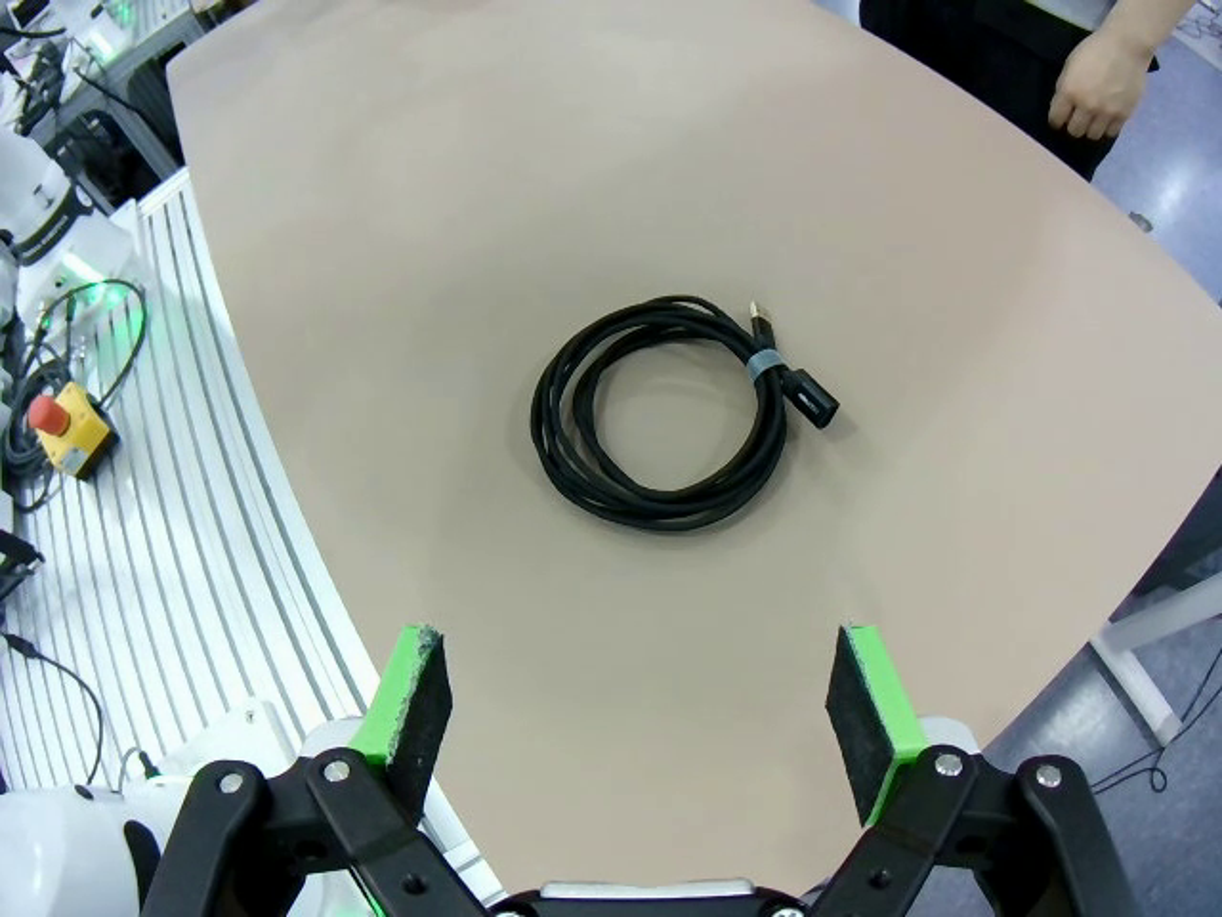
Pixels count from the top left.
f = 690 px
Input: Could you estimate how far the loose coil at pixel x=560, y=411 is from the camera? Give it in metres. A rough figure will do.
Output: 0.37 metres
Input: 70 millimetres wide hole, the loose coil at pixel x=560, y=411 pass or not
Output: no
